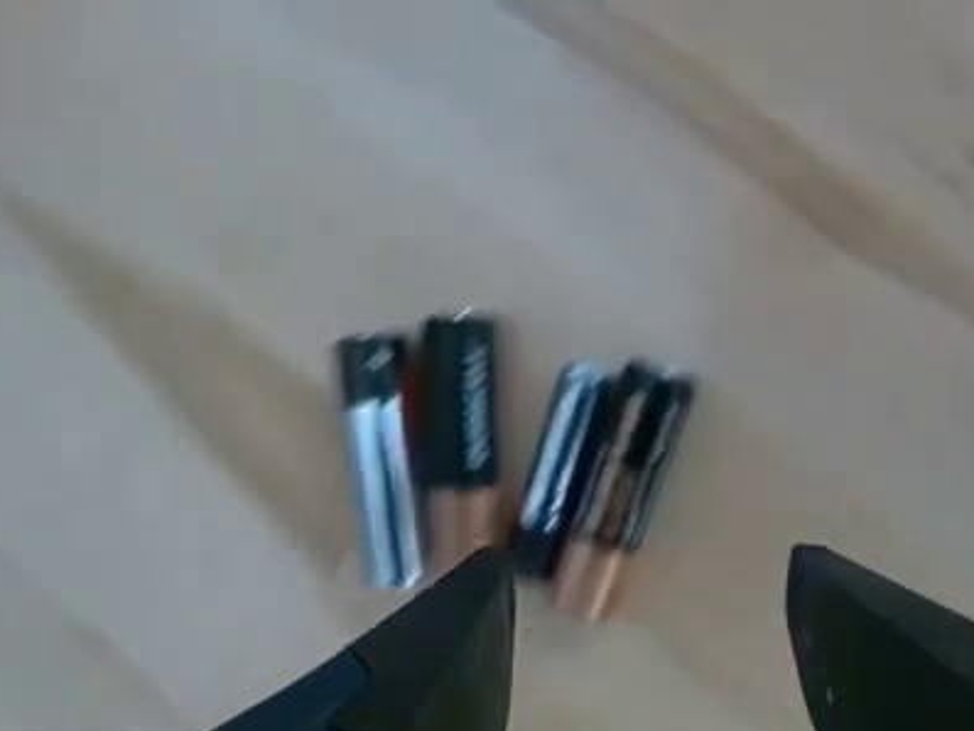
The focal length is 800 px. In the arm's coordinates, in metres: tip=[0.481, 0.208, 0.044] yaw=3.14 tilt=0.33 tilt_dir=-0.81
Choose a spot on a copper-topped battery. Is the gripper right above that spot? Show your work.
Copper-topped battery: pixel (651, 401)
Spot straight below the gripper: (697, 511)
Error right in the image ≈ -0.009 m
Error up in the image ≈ 0.021 m
Image right, in the arm's axes = (cos(yaw), sin(yaw)) = (cos(3.14), sin(3.14)) = (-1.000, 0.002)
Image up, in the arm's axes = (-sin(yaw), cos(yaw)) = (-0.002, -1.000)
Move = error right × image right + error up × image up = -0.009 × (-1.000, 0.002) + 0.021 × (-0.002, -1.000) = (0.009, -0.021) m
New position = tip + move = (0.481, 0.208) + (0.009, -0.021) = (0.490, 0.187) m
Distance to move = √(0.009² + (-0.021)²) = 0.023 m
Lined up (within 0.02 m)? 0.023 ≥ 0.02, so no
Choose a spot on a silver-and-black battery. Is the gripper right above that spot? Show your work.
Silver-and-black battery: pixel (371, 354)
Spot straight below the gripper: (697, 511)
Error right in the image ≈ -0.062 m
Error up in the image ≈ 0.030 m
Image right, in the arm's axes = (cos(yaw), sin(yaw)) = (cos(3.14), sin(3.14)) = (-1.000, 0.002)
Image up, in the arm's axes = (-sin(yaw), cos(yaw)) = (-0.002, -1.000)
Move = error right × image right + error up × image up = -0.062 × (-1.000, 0.002) + 0.030 × (-0.002, -1.000) = (0.062, -0.030) m
New position = tip + move = (0.481, 0.208) + (0.062, -0.030) = (0.543, 0.178) m
Distance to move = √(0.062² + (-0.030)²) = 0.069 m
Lined up (within 0.02 m)? 0.069 ≥ 0.02, so no
